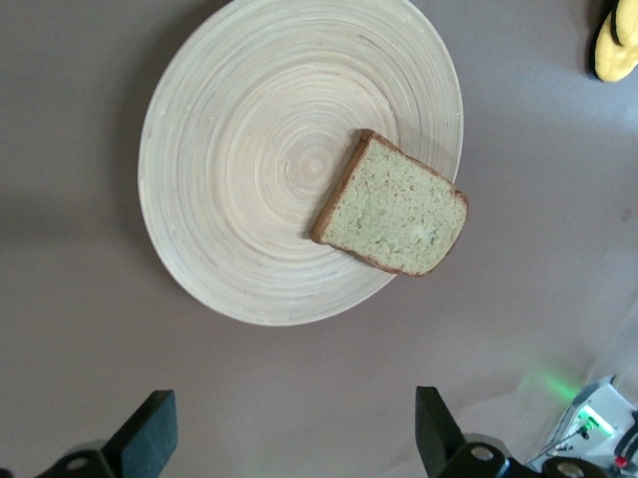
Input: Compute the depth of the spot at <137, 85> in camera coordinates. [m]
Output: About 0.292 metres.
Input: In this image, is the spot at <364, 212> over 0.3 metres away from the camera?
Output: Yes.
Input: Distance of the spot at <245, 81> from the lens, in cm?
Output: About 30.7 centimetres.
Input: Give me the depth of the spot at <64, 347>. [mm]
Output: About 348 millimetres.
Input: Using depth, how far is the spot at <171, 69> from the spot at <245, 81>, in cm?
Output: About 6.0 centimetres.
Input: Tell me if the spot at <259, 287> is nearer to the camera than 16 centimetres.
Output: No.
